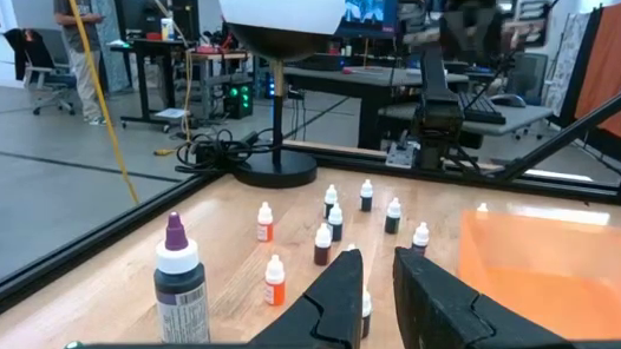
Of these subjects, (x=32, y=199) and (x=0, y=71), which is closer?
(x=32, y=199)

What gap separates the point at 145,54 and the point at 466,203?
13.963 feet

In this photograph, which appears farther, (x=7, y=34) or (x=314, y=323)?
(x=7, y=34)

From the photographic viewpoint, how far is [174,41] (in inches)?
161.66

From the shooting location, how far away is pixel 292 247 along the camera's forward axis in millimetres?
469

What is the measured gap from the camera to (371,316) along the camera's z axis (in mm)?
346

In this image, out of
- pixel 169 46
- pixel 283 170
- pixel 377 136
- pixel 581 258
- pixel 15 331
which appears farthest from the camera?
pixel 169 46

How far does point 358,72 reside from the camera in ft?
4.546

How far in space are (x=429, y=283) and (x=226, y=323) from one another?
0.299 meters

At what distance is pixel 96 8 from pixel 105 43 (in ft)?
1.104

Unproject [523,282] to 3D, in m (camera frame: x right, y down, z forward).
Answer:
(0.239, 0.121, 0.405)

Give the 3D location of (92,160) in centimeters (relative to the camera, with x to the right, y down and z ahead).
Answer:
(-188.6, -11.4, 346.2)

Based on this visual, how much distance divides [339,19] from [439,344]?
603 mm

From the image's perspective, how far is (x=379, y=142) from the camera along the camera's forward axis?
3.797 ft

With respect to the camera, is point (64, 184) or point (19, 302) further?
point (64, 184)

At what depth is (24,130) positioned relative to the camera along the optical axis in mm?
4366

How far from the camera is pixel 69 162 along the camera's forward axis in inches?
134.54

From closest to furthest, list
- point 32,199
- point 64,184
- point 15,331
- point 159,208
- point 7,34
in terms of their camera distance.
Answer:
point 15,331 → point 159,208 → point 32,199 → point 64,184 → point 7,34

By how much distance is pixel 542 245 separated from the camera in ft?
1.358

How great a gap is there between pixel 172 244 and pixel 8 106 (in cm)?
605.8

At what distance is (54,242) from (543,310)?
242.9cm

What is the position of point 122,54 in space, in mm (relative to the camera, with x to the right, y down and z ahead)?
(-2219, -1415, 4746)

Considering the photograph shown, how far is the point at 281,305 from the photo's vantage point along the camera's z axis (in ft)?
1.189
